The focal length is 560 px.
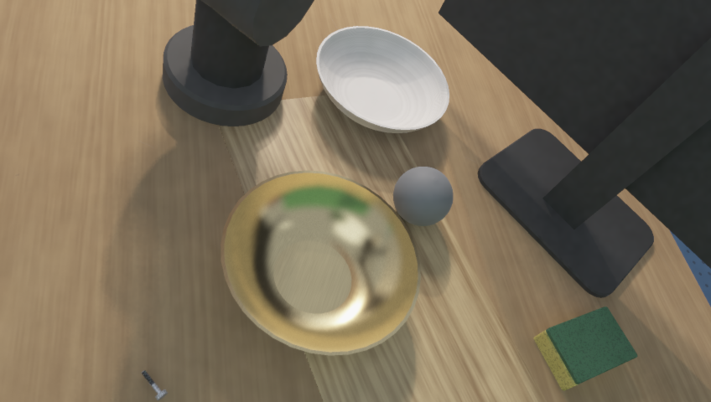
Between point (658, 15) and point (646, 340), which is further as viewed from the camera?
point (646, 340)

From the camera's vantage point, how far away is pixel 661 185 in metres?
0.626

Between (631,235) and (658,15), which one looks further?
(631,235)

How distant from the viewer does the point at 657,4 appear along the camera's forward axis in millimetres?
549

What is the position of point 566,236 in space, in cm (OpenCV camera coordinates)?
(26.2, 4.4, 69.2)

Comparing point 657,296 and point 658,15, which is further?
point 657,296

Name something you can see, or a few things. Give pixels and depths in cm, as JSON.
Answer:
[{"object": "ball", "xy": [422, 196], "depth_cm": 58.9}, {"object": "bowl", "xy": [320, 262], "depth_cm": 57.0}, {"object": "bolt", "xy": [154, 386], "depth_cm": 45.6}, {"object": "monitor", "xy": [614, 111], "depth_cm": 62.6}]

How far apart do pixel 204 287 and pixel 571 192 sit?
1.459ft

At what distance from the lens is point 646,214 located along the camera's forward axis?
0.778m

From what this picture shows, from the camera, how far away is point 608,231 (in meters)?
0.721

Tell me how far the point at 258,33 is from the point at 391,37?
0.895ft

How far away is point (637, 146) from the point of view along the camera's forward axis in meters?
0.598

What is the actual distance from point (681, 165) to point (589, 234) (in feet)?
0.473

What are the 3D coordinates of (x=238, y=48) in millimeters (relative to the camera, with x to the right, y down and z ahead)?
(-120, -158, 574)

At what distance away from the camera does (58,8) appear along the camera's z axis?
0.653 m

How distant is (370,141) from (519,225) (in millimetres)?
212

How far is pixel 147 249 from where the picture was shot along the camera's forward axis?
526mm

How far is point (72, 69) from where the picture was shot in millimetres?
611
